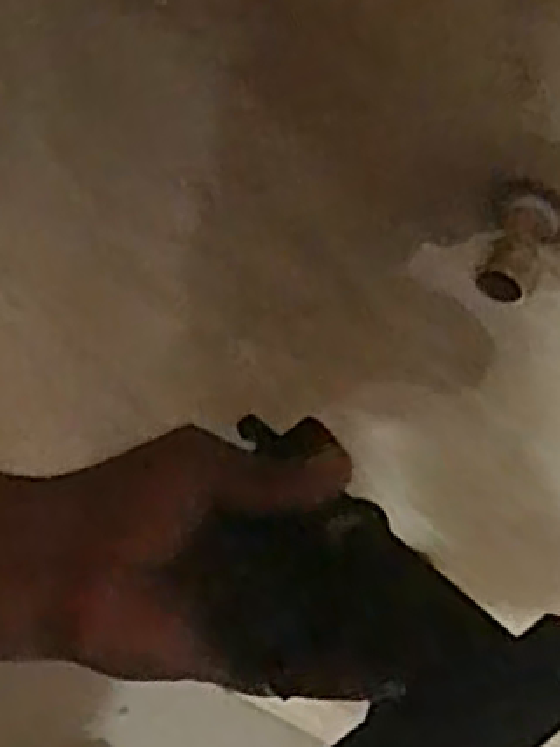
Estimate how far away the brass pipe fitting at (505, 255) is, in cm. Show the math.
Edge pixels: (538, 213), (493, 301)
Physical size ≈ 4.0 cm
Size in the image = √((538 - 493)² + (301 - 213)²) = 99 px
Focal length ≈ 1100 px
Depth = focal length · physical size / size in the image = 1100 · 4.0 / 99 = 44.4 cm
